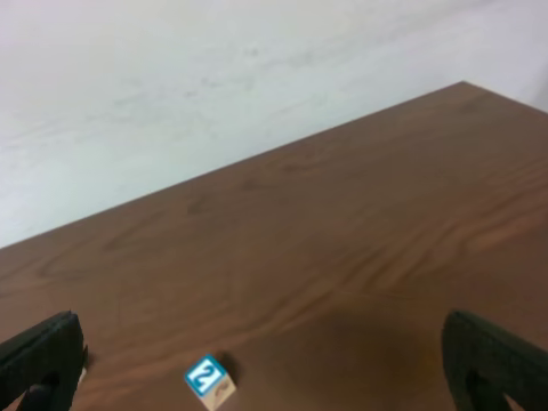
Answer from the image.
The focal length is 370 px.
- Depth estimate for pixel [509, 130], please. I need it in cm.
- approx. 55.4 cm
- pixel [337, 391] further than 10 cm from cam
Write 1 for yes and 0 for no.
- 1
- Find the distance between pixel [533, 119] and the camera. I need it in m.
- approx. 0.565 m
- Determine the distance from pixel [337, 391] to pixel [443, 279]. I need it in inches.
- approx. 6.3 in
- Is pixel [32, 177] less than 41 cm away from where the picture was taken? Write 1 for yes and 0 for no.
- 0
